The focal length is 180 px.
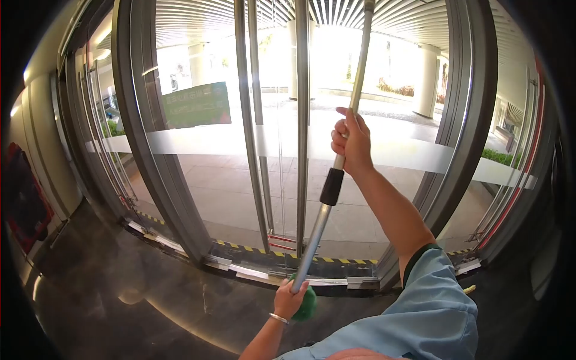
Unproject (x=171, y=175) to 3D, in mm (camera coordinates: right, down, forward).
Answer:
(-802, -51, 1127)

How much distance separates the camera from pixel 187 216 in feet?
4.401

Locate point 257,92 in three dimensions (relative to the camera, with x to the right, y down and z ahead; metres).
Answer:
(-0.116, -0.376, 0.692)

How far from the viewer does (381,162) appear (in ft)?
2.326

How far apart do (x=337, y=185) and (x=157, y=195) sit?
1186mm

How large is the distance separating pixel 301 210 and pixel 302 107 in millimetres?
463

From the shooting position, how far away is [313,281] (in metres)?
1.421

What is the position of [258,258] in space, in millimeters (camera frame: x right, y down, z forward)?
(-256, 726, 1660)

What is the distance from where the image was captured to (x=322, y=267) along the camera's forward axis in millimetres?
1549

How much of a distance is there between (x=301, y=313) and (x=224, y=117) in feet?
2.560

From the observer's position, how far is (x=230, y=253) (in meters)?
1.715

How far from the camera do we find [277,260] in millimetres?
1668

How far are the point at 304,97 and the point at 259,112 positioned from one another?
252 millimetres

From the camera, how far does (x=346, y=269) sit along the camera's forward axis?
1.522 m

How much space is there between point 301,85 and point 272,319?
701mm

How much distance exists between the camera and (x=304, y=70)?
0.510 metres

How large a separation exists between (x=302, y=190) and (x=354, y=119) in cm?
49.7

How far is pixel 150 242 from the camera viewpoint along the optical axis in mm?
1814

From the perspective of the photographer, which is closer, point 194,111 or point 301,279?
point 301,279
